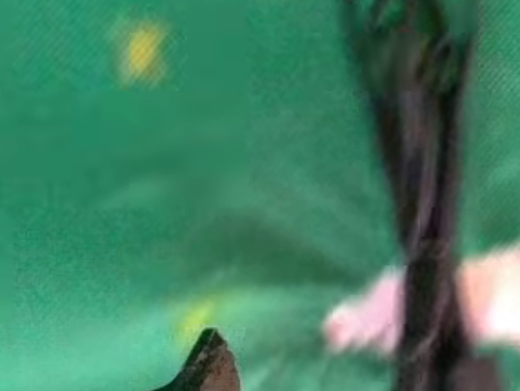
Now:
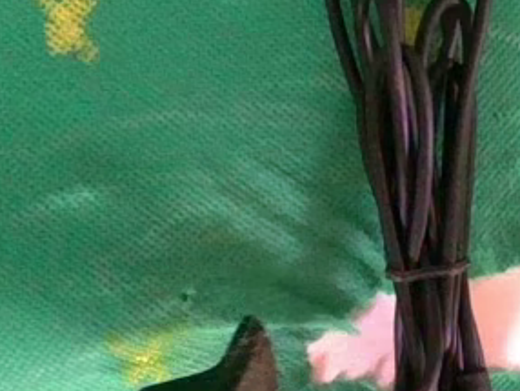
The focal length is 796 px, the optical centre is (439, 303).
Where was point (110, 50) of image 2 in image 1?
[172, 77]
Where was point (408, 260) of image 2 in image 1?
[407, 248]
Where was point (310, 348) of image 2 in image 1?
[326, 318]
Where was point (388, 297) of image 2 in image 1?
[392, 276]
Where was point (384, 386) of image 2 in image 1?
[387, 351]
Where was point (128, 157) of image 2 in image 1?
[185, 159]
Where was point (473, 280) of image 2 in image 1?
[461, 263]
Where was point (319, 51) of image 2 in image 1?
[339, 78]
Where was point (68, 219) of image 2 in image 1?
[134, 208]
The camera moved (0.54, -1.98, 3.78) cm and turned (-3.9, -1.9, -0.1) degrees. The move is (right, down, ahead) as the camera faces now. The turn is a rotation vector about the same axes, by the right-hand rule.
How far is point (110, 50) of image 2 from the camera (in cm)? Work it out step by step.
Match in image 1: (172, 77)
Lens distortion: small
Corrected for the turn = (172, 77) rotated by (3.9, 1.9, 0.1) degrees = (196, 20)
Parallax in x = 196 - 110 = 86 px
Pixels from centre = 196 - 439 = -243 px
Depth = (focal length · move right - pixels from centre · move ahead) / parallax = (796 · 0.54 - (-243) · 3.78) / 86 = (429.84 - (-918.54)) / 86 = 1348.38 / 86 = 15.7 cm
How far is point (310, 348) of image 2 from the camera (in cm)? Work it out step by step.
Match in image 1: (326, 318)
Lens distortion: small
Corrected for the turn = (326, 318) rotated by (3.9, 1.9, 0.1) degrees = (353, 264)
Parallax in y = 264 - 348 = -84 px
Pixels from centre = 264 - 303 = -39 px
Depth = (focal length · move down - pixels from centre · move ahead) / parallax = (796 · (-1.98) - (-39) · 3.78) / (-84) = (-1576.08 - (-147.42)) / (-84) = -1428.66 / (-84) = 17.0 cm
